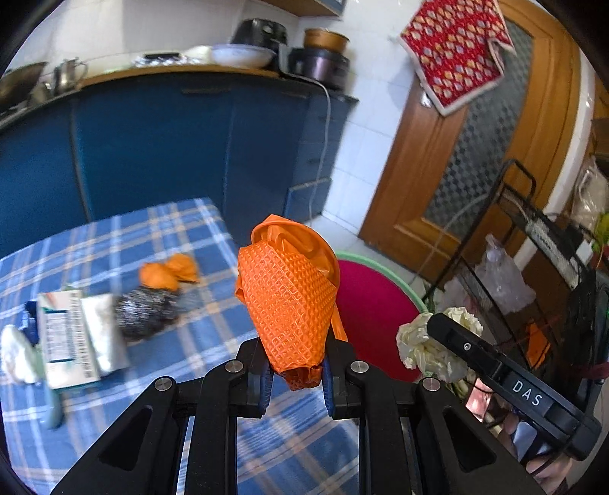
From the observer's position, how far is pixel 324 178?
4.283 feet

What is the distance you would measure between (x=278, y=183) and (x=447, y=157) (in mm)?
819

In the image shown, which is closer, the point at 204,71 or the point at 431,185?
the point at 204,71

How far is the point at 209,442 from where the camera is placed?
42 mm

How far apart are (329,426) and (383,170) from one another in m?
1.224

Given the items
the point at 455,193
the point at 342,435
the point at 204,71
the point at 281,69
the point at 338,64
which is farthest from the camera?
the point at 455,193

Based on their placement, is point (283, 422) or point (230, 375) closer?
point (230, 375)

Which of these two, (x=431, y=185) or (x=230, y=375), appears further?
(x=431, y=185)

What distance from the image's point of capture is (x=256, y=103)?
64.6 cm

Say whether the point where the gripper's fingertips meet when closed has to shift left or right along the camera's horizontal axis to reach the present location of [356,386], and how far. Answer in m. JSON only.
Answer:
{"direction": "right", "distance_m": 0.020}

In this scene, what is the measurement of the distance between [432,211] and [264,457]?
1.230 meters

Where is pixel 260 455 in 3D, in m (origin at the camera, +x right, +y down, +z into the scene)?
(-0.030, 0.152, 0.133)

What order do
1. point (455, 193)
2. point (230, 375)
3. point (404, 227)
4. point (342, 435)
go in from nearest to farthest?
point (230, 375)
point (342, 435)
point (455, 193)
point (404, 227)

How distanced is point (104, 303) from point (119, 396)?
0.085m

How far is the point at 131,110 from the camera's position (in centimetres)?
35.9

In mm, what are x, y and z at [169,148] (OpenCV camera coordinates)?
(-352, -302, 518)

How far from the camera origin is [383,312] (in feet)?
1.293

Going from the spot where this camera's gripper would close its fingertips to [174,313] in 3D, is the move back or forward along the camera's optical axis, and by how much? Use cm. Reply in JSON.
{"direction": "forward", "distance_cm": 6.8}

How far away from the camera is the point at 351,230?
4.820ft

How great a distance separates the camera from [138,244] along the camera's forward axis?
0.897 ft

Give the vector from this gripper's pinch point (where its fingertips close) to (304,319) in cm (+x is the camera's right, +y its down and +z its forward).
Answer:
(0.2, -1.3, -4.5)

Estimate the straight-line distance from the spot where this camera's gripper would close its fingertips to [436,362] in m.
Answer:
0.112

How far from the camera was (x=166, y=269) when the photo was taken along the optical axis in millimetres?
227

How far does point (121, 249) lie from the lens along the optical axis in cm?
26.0

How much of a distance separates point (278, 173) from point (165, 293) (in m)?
0.875

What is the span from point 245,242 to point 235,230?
0.362 feet

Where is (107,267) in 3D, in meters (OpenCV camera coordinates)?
(-0.251, 0.010, 0.232)
